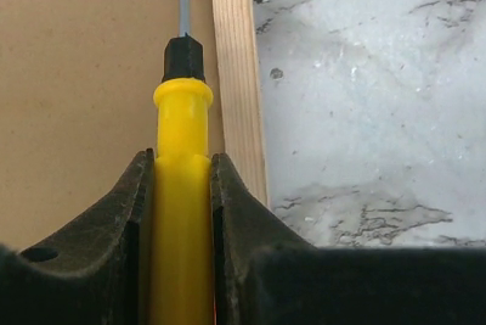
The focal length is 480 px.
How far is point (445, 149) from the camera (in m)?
0.21
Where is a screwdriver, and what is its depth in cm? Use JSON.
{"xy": [181, 318], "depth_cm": 10.3}
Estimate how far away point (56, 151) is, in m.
0.20
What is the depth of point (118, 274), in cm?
6.7
